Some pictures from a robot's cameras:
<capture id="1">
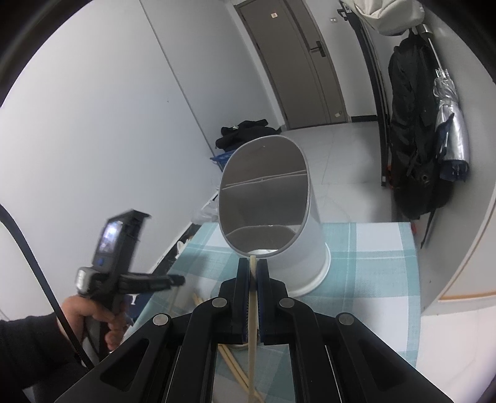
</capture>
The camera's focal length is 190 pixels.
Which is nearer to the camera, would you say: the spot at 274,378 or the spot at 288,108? the spot at 274,378
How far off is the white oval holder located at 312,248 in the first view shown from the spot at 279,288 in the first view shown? 12.1cm
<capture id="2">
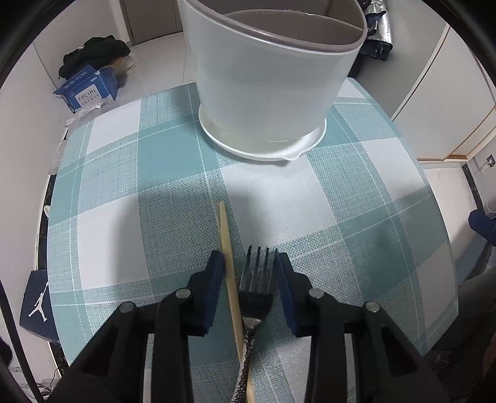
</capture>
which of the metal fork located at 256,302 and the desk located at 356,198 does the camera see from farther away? the desk
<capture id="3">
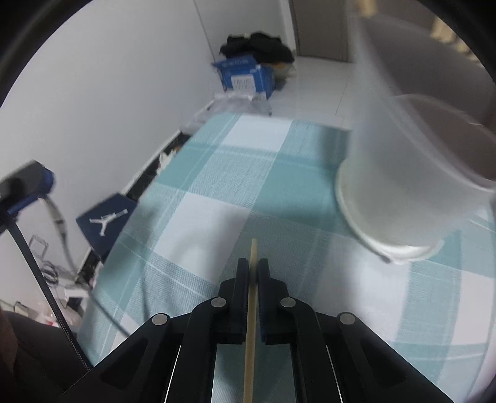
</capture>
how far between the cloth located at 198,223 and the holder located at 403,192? 15.6cm
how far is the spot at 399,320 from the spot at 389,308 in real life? 1.4cm
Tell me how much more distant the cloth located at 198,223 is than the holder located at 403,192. 9.7cm
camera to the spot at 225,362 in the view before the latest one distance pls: 12.7cm
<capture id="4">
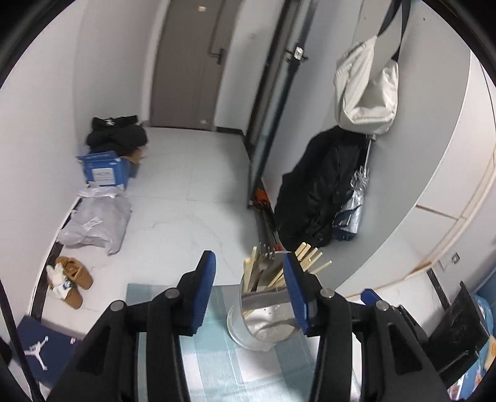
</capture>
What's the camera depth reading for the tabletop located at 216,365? 25.5cm
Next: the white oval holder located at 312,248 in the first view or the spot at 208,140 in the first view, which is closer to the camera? the white oval holder located at 312,248 in the first view
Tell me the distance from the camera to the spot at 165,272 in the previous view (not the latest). 14.9cm
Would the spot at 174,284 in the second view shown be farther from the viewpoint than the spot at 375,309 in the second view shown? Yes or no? yes
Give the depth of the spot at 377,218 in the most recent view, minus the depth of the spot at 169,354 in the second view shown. 41.5cm
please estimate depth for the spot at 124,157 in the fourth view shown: 97.6cm
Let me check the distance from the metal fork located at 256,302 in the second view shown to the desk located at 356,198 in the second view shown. 15.0cm
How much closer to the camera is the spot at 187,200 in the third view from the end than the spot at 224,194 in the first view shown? 5.5cm
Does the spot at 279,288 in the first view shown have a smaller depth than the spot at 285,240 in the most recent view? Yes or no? yes
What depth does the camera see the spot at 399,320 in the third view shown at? 9.4cm
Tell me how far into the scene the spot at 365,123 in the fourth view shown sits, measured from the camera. 36.9cm
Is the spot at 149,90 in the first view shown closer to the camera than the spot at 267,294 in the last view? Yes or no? no
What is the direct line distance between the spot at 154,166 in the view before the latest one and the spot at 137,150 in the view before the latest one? 13.1cm
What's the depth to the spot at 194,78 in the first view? 116.6cm
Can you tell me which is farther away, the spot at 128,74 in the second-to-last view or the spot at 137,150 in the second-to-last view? the spot at 137,150 in the second-to-last view
